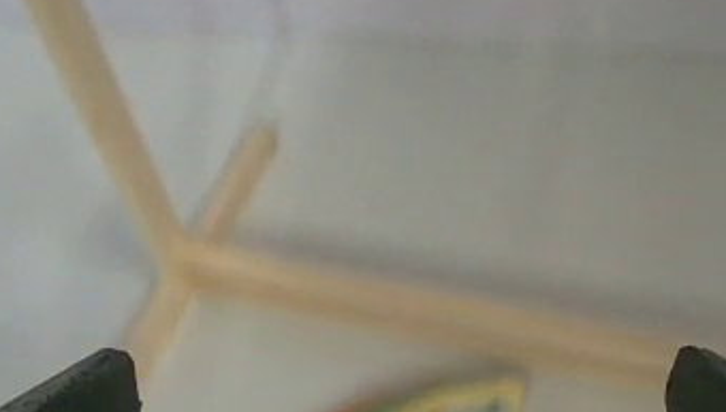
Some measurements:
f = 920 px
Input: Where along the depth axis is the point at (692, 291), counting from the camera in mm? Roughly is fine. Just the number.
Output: 560
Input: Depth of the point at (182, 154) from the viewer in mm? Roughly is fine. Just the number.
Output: 713
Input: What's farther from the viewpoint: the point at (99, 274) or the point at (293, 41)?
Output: point at (293, 41)
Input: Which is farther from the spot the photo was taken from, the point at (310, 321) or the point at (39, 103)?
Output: point at (39, 103)
